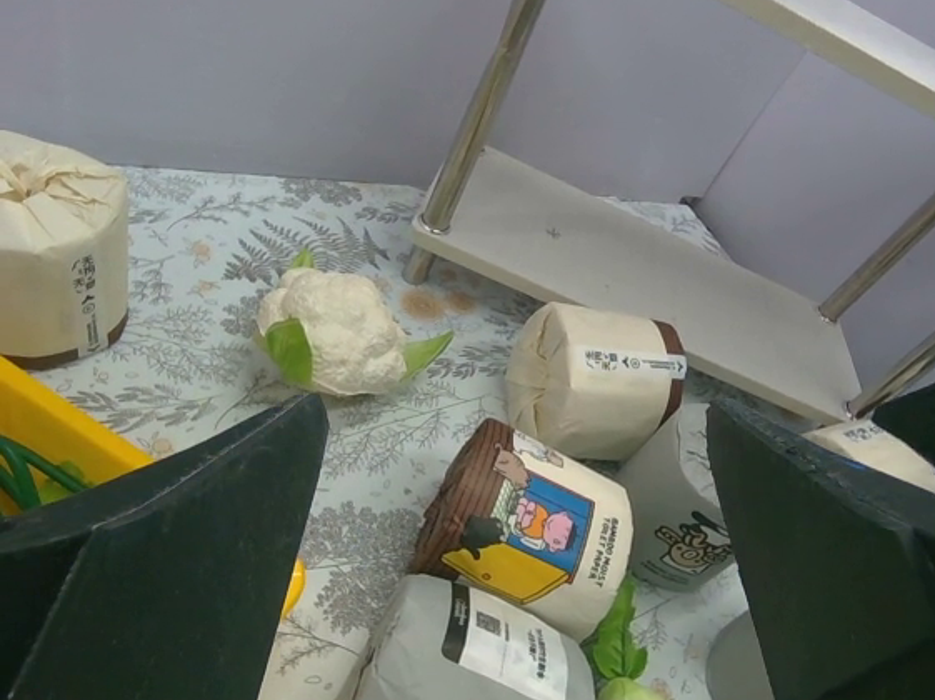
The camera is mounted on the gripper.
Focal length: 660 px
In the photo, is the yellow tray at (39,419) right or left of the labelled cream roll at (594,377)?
left
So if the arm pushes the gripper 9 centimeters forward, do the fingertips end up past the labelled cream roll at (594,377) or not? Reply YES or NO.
NO
